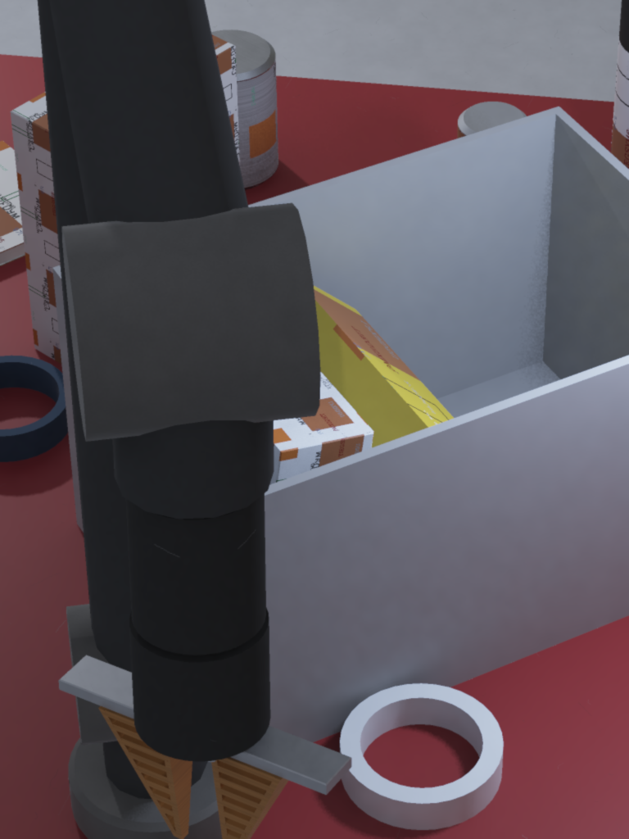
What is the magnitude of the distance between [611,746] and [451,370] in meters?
0.358

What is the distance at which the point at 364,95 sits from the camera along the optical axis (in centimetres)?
225.4

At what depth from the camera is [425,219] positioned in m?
1.832

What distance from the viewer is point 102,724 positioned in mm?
1544

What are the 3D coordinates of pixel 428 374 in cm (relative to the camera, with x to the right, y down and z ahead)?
(8.2, -3.3, 192.2)

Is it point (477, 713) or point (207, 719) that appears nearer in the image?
point (207, 719)

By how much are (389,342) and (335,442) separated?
296 millimetres

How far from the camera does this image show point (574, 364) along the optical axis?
1.928 metres

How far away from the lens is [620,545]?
5.653 feet

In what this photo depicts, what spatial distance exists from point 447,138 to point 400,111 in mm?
56

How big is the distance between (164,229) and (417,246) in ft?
2.800

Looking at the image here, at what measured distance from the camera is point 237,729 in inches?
43.29

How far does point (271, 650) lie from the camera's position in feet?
5.305

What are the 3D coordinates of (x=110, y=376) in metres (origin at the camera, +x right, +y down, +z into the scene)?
(-0.075, -0.016, 0.983)

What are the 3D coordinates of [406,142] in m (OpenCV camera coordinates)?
(0.076, -0.228, 2.200)

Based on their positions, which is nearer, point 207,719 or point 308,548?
point 207,719

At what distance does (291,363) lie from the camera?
3.253 ft

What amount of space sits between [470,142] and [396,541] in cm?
33.1

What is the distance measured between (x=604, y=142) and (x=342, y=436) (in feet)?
2.222

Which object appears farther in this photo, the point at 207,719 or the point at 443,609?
the point at 443,609

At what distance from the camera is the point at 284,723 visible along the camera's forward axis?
1662mm
